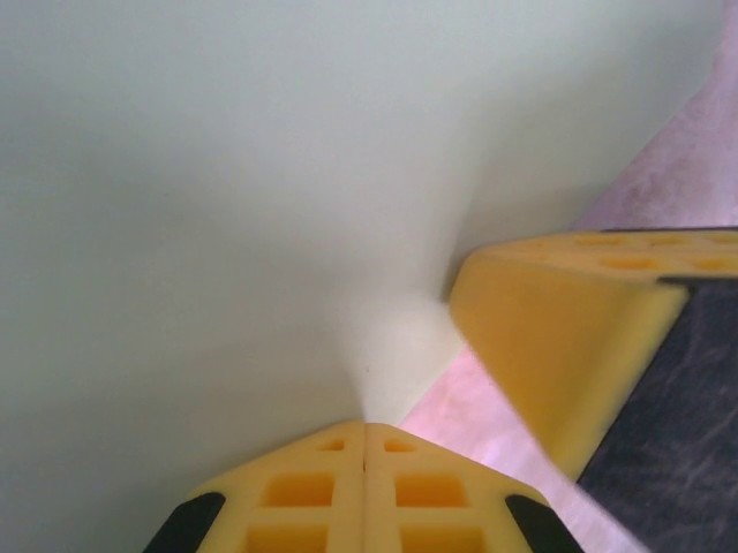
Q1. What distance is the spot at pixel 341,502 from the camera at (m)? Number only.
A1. 0.062

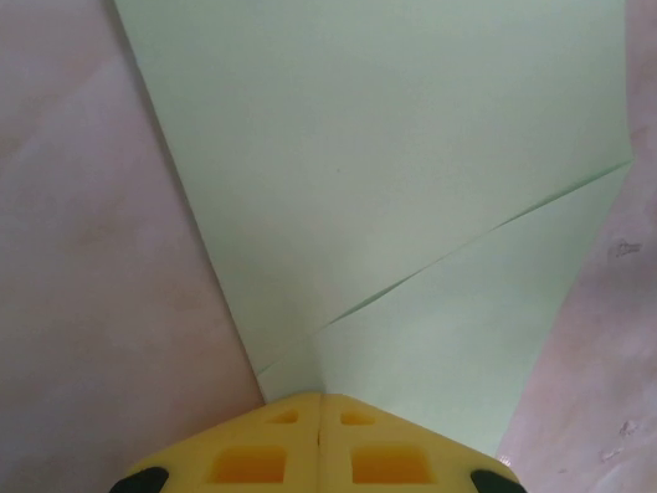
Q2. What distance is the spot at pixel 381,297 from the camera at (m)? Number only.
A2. 0.094

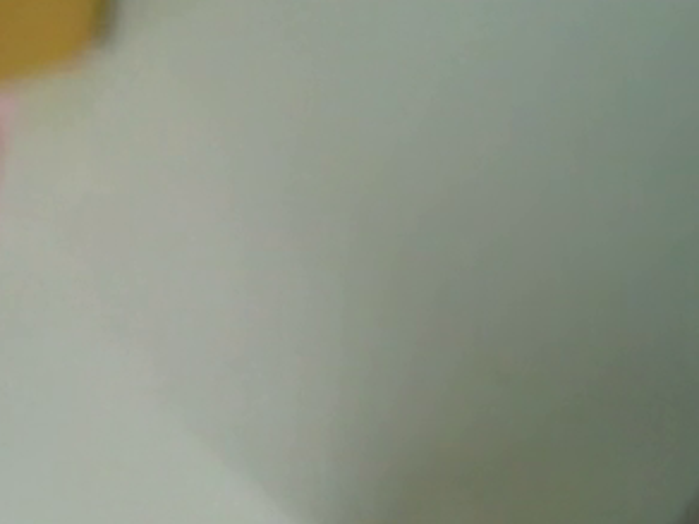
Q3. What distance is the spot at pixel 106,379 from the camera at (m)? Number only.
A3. 0.121

